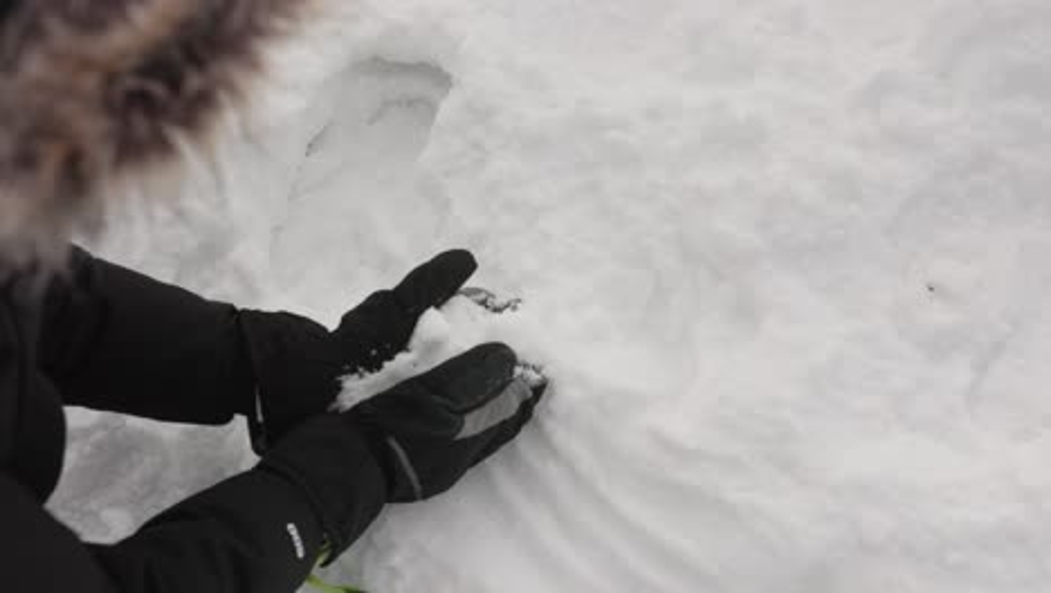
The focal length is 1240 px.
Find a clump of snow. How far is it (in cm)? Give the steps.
Position in the image: (439, 349)
Edges: (335, 403), (519, 320)
Size in the image = √((519 - 335)² + (403 - 320)²) = 202 px
Physical size ≈ 20.5 cm
Depth = focal length · physical size / size in the image = 1240 · 20.5 / 202 = 125.8 cm
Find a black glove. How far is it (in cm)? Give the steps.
Position in the image: (407, 439)
Edges: (304, 493), (537, 371)
Size in the image = √((537 - 304)² + (493 - 371)²) = 263 px
Physical size ≈ 24.4 cm
Depth = focal length · physical size / size in the image = 1240 · 24.4 / 263 = 115.0 cm
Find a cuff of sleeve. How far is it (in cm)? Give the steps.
Position in the image: (333, 477)
Edges: (302, 425), (362, 531)
Size in the image = √((362 - 302)² + (531 - 425)²) = 122 px
Physical size ≈ 10.8 cm
Depth = focal length · physical size / size in the image = 1240 · 10.8 / 122 = 109.8 cm
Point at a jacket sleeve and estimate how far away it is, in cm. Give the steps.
Position in the image: (142, 347)
Edges: (46, 306), (252, 389)
Size in the image = √((252 - 46)² + (389 - 306)²) = 222 px
Physical size ≈ 20.1 cm
Depth = focal length · physical size / size in the image = 1240 · 20.1 / 222 = 112.3 cm
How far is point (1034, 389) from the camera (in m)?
1.158
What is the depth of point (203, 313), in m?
1.158
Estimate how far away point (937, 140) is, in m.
1.273
